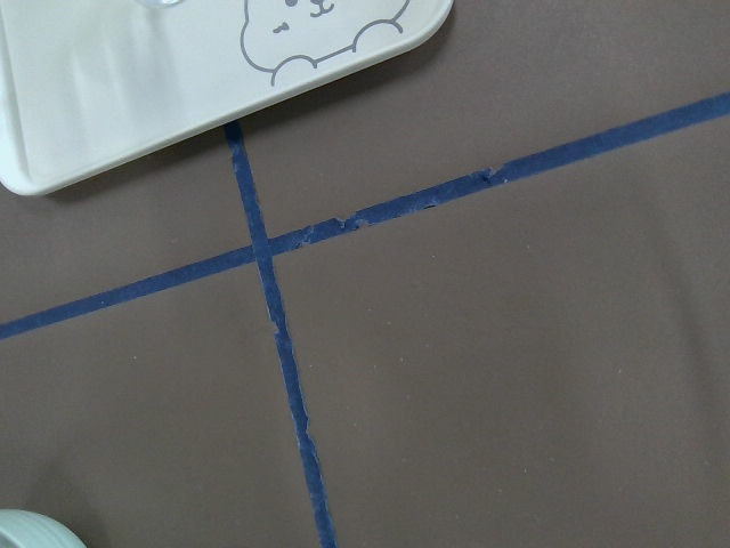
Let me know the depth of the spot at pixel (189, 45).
12.5 inches
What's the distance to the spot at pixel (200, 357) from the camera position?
12.2 inches
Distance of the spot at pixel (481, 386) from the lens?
10.4 inches
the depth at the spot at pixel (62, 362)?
13.4 inches
